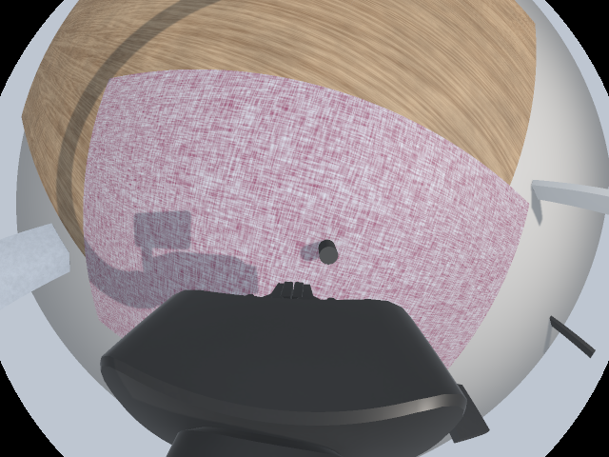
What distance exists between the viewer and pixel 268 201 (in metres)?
0.187

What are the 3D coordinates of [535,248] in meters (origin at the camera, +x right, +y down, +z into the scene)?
(1.717, 0.152, 0.831)

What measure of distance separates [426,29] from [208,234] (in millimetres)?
358

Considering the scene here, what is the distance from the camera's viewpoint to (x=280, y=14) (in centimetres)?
14.1

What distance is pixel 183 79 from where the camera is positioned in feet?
0.523

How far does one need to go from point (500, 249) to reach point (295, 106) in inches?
12.21

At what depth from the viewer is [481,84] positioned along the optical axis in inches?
5.76

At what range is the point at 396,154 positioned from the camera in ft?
0.571

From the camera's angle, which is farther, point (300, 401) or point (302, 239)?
point (302, 239)

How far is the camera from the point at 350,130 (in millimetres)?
171

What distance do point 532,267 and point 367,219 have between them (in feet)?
6.052

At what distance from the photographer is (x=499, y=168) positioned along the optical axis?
169 millimetres

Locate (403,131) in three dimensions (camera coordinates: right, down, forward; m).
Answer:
(0.096, -0.093, 0.169)

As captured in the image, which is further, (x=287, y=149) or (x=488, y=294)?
(x=488, y=294)

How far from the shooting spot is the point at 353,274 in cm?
20.0

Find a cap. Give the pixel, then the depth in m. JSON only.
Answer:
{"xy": [327, 251], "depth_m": 0.172}

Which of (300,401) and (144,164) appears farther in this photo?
(144,164)

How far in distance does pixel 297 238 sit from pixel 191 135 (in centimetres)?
15.1
